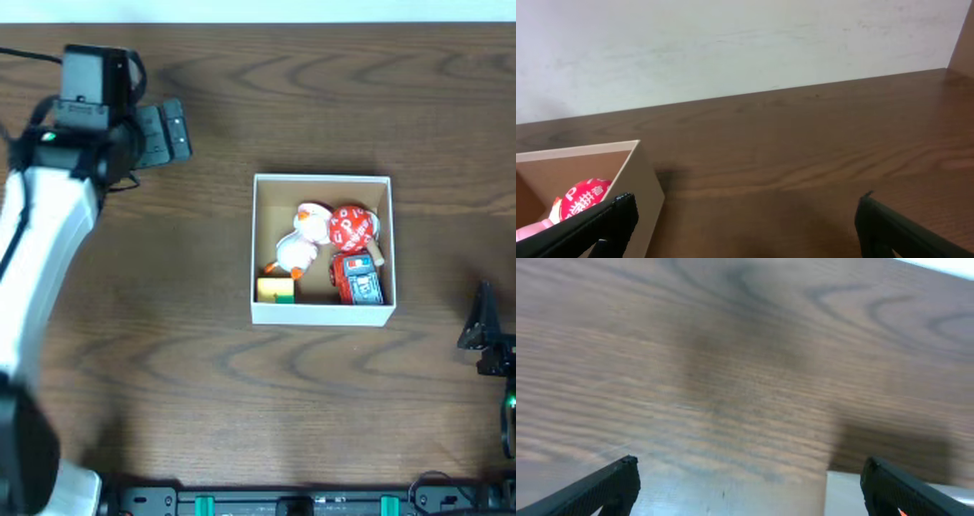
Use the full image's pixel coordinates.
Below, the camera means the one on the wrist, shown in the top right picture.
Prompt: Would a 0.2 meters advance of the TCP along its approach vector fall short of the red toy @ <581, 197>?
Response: no

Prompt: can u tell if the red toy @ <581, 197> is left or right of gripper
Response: left

